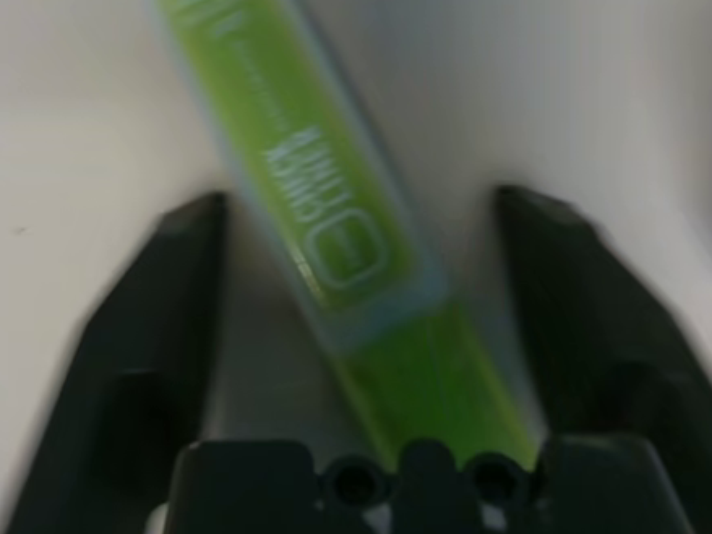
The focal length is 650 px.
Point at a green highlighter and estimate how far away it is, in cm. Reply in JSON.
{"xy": [386, 315], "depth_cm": 11.2}
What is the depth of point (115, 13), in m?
0.122
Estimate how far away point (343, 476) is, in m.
0.064
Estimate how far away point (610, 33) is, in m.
0.119
